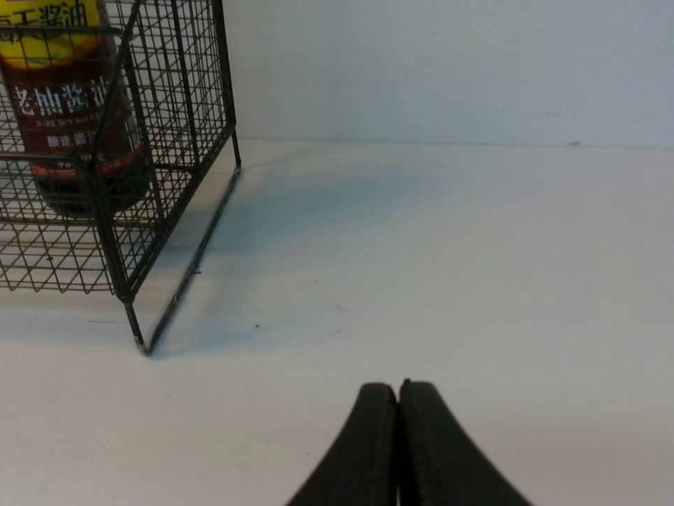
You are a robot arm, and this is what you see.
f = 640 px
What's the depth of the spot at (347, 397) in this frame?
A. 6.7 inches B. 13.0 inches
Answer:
B
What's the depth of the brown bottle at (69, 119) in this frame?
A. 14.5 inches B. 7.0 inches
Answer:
A
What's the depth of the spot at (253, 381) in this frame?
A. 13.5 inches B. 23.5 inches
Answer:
A
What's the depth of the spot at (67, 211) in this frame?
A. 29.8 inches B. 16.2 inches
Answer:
B
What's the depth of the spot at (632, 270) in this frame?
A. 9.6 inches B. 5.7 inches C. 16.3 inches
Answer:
C
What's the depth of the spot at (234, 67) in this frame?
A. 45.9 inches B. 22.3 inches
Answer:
B
